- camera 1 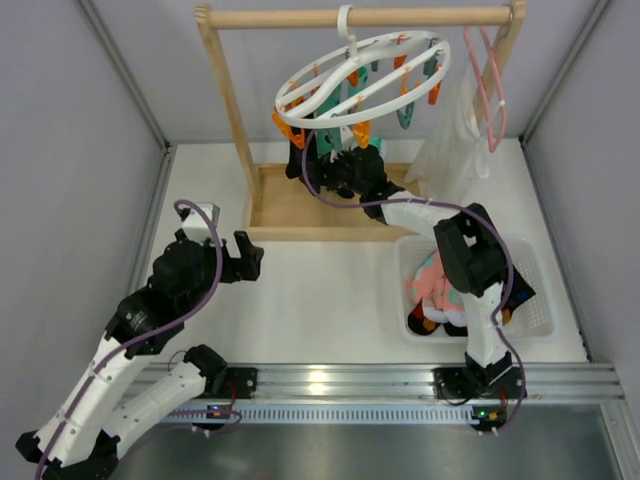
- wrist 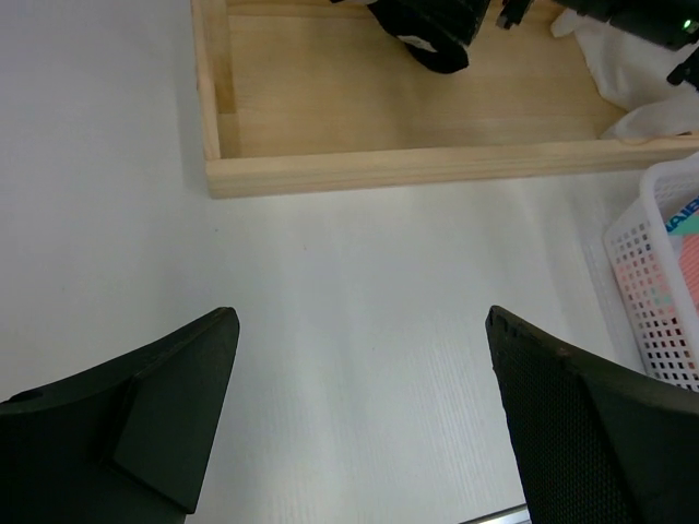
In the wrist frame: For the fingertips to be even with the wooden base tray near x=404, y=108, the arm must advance 0.366 meters.
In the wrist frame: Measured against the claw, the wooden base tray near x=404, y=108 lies right.
